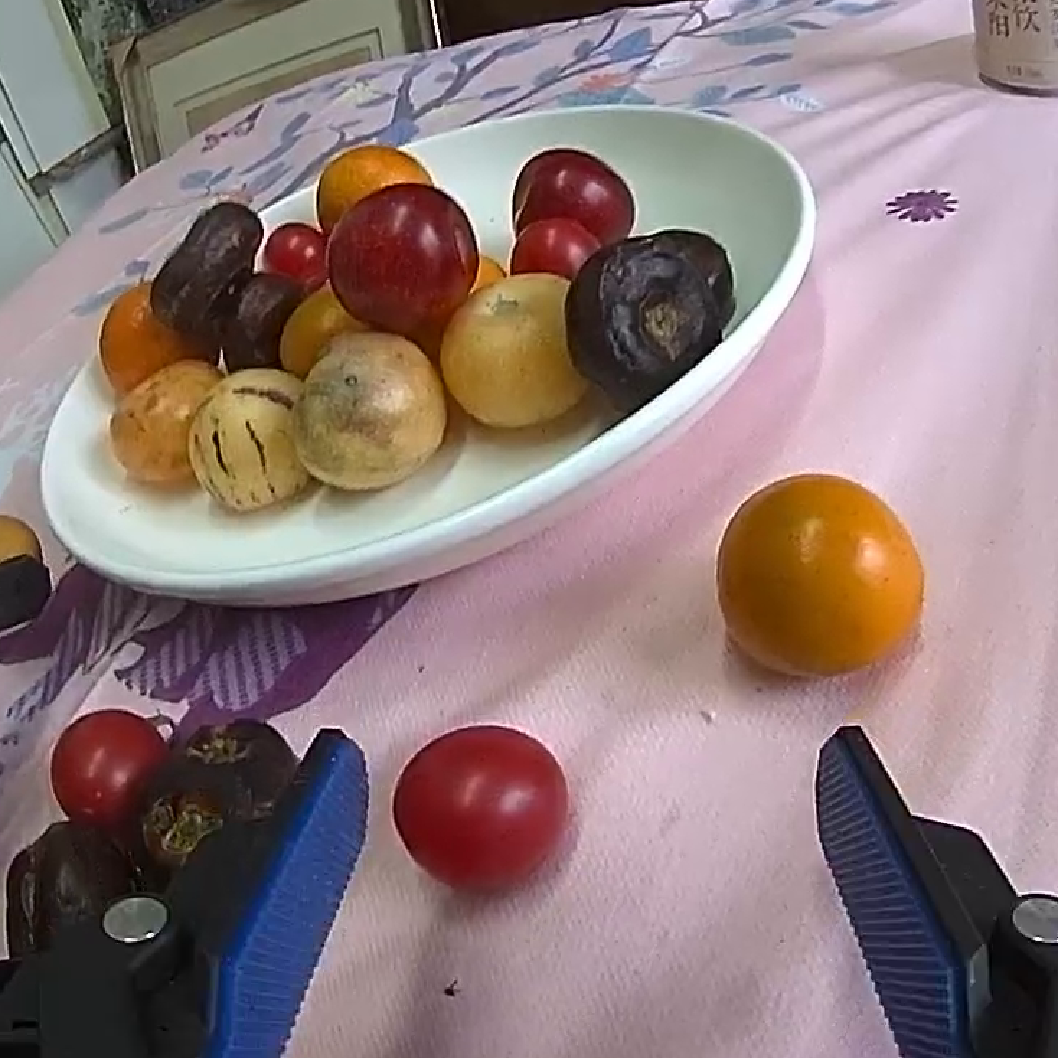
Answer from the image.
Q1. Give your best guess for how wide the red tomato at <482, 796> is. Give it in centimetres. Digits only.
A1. 3.0

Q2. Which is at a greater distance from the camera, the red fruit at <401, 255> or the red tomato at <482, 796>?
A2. red fruit

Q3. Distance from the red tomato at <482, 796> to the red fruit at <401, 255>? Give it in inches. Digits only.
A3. 5.1

